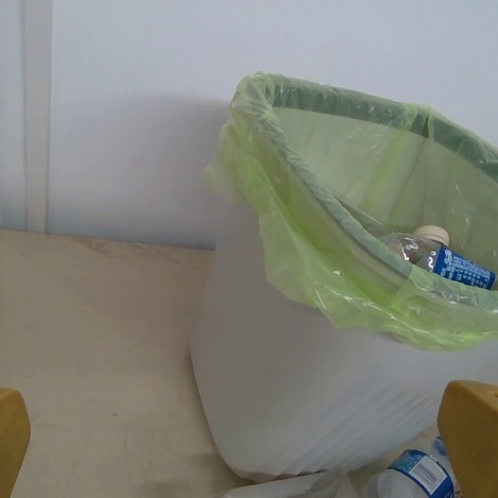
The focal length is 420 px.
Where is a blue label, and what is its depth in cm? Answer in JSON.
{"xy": [453, 265], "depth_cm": 30.0}
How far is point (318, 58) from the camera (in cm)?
48.5
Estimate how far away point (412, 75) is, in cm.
51.3
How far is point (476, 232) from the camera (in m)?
0.37
